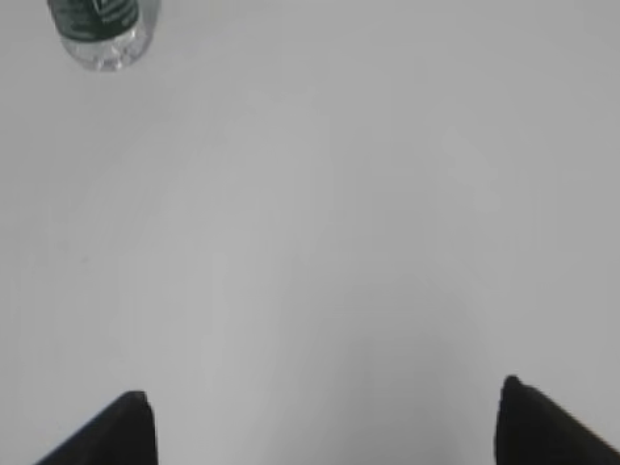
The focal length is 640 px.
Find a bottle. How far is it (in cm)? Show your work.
Pixel: (103, 33)
Endpoints: (59, 35), (150, 35)
Apparent size = 150 − 59 = 91 px
True size ≈ 6.2 cm
Distance = focal length × true size / apparent size = 640 × 6.2 / 91 = 43.6 cm
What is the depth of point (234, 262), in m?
0.386
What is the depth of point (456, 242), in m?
0.395
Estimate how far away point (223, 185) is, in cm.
41.5
